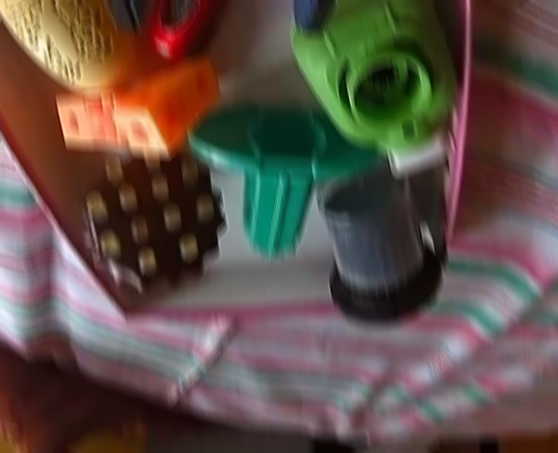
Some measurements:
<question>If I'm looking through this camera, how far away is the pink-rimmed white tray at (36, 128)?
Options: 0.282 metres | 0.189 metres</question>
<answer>0.189 metres</answer>
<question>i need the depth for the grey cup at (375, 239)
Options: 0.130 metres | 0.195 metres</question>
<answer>0.195 metres</answer>
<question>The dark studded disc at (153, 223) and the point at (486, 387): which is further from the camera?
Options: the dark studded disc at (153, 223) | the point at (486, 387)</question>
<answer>the point at (486, 387)</answer>
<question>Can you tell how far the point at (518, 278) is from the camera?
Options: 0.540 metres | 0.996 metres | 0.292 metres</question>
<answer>0.292 metres</answer>
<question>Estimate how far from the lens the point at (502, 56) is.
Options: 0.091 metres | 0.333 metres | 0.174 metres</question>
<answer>0.174 metres</answer>
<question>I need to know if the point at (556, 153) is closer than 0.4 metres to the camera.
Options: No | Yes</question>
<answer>Yes</answer>
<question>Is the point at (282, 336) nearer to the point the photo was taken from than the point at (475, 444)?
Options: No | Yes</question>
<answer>Yes</answer>
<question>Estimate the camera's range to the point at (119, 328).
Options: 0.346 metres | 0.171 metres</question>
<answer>0.346 metres</answer>
